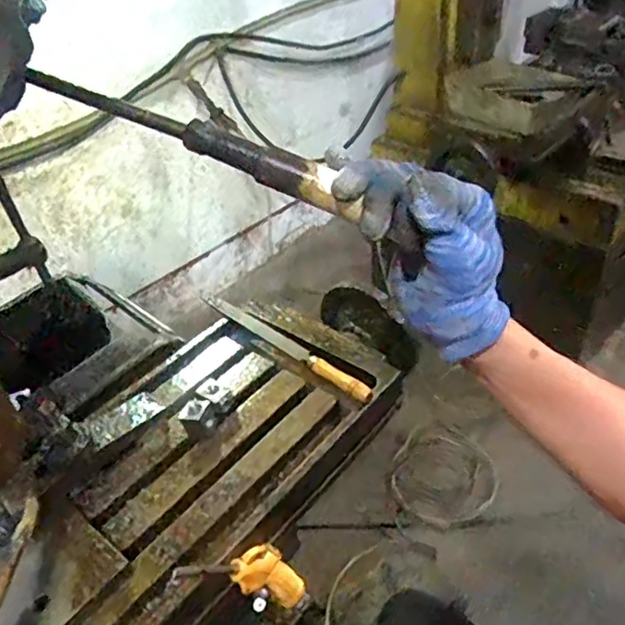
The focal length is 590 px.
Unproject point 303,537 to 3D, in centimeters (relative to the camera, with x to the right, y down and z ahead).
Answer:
(-2.1, 53.8, 140.1)

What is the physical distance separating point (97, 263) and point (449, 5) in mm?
1264

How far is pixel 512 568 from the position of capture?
1302 millimetres

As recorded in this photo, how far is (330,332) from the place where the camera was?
0.726 meters

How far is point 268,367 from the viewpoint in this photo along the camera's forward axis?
664mm

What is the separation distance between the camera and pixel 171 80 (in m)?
1.816

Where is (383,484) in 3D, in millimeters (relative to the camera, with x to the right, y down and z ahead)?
(184, 447, 1526)

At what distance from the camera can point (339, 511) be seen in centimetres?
145.6

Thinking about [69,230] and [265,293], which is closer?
[69,230]

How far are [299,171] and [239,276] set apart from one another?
202.1cm

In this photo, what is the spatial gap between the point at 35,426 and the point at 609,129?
3.968 feet

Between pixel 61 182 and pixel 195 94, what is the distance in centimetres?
49.2

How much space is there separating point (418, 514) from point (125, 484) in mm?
1071

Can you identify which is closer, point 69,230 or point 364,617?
point 364,617

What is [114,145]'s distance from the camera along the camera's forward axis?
5.503 ft

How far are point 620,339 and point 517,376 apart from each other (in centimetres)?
138.8

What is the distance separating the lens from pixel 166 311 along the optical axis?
2.101 metres

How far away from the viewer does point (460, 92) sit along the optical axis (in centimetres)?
120.9

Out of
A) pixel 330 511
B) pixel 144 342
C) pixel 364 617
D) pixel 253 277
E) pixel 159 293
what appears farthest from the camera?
pixel 253 277

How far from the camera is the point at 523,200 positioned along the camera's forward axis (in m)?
1.305

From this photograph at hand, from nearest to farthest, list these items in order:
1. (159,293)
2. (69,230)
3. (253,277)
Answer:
1. (69,230)
2. (159,293)
3. (253,277)

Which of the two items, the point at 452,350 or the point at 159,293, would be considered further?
the point at 159,293

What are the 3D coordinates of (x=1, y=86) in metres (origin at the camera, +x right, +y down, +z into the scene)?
(-0.158, -0.115, 0.297)
